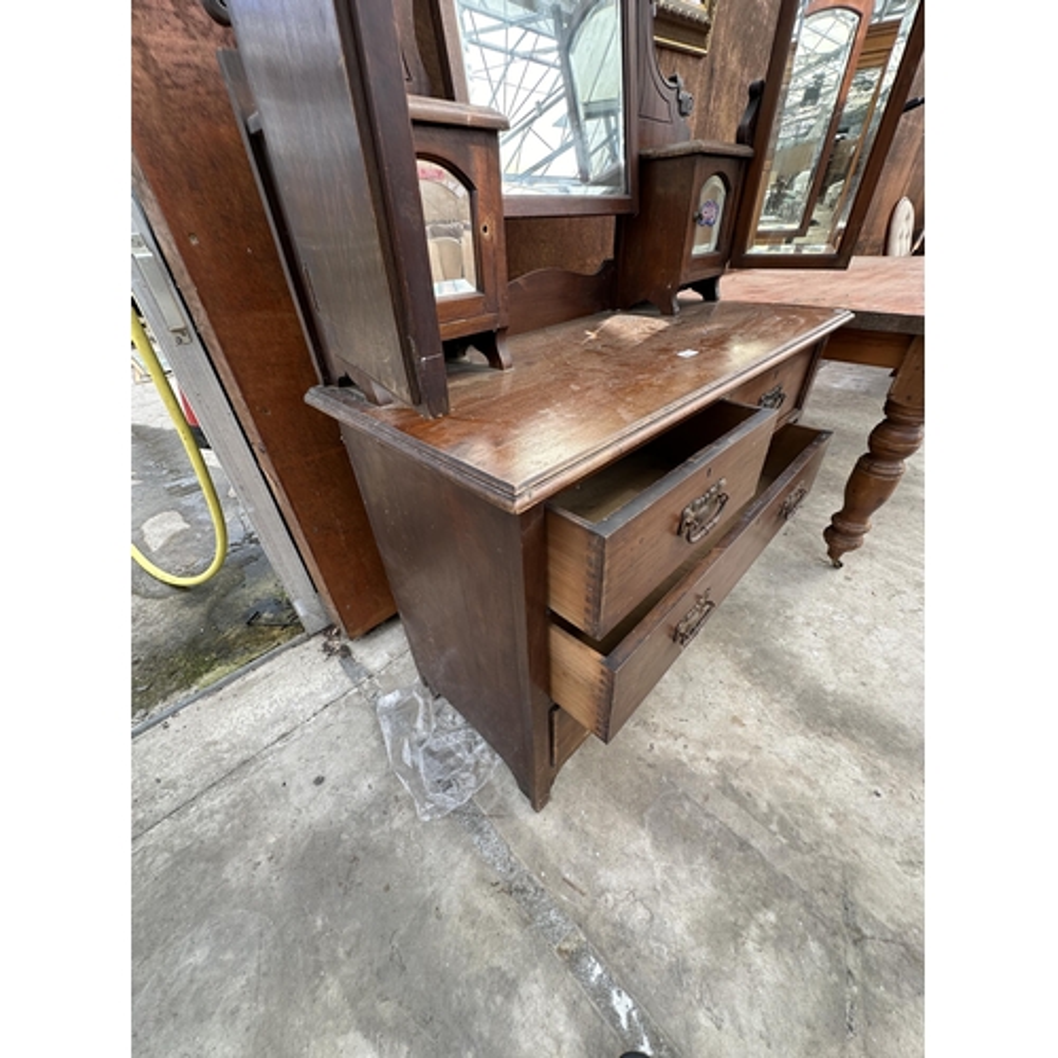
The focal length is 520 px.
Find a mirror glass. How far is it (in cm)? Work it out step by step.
Position in the image: (447, 229)
Endpoints: (434, 161), (460, 293)
Apparent size = √((460 − 434)² + (293 − 161)²) = 135 px
True size ≈ 22.1 cm
Distance from the camera = focal length × true size / apparent size = 520 × 22.1 / 135 = 85.1 cm
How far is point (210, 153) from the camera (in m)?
0.95
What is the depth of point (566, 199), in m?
1.09
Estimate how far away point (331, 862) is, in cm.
115.8
